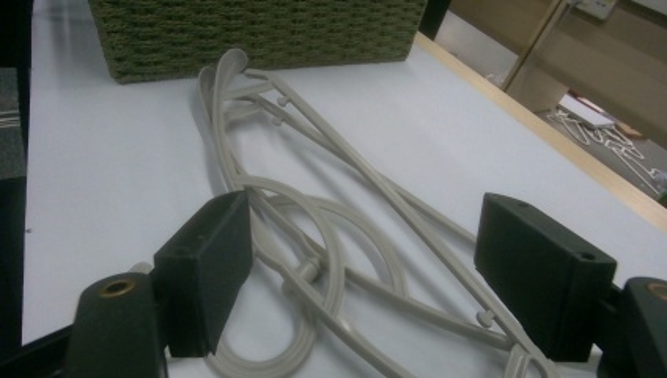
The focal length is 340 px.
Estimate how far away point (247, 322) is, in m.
0.20
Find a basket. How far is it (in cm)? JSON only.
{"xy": [165, 37], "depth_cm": 32.1}
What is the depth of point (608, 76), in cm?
127.0
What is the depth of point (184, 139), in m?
0.29
